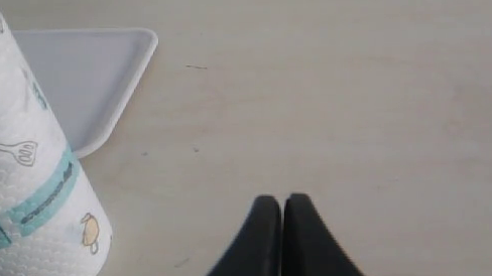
To shove the tray at pixel <89, 71> toward the middle of the image, which side of it do you press on, right or left?
=> left
If this photo were rotated 90 degrees counterclockwise, would the tray at pixel <89, 71> end up nearer the bottom or top?
=> bottom
